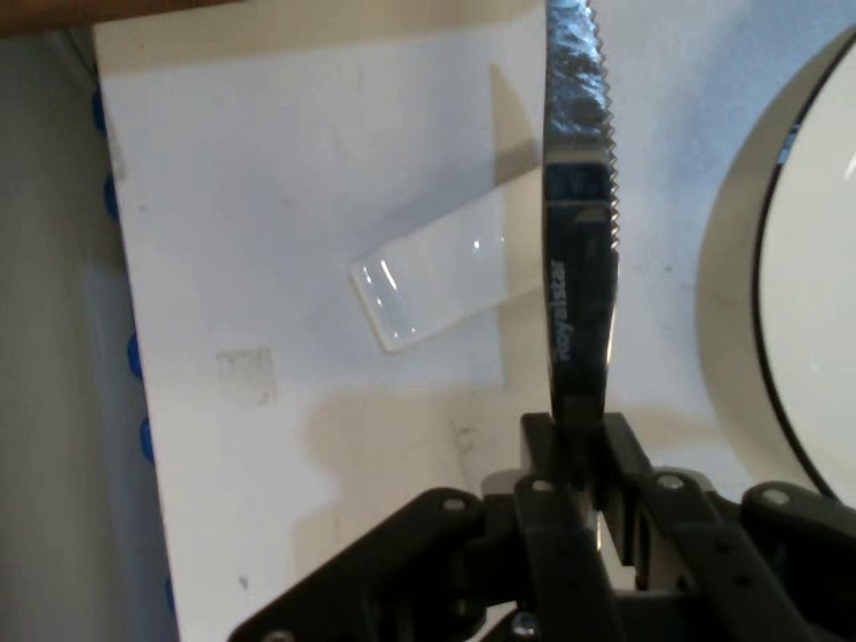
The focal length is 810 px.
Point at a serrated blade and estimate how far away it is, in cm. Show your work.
Position in the image: (581, 257)
Endpoints: (543, 211), (614, 211)
Apparent size = 614 − 543 = 71 px
Actual size ≈ 1.4 cm
Distance from the camera = focal length × actual size / apparent size = 810 × 1.4 / 71 = 16.0 cm
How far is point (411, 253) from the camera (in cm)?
24.1
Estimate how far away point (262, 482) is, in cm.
26.9
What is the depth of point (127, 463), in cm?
57.7
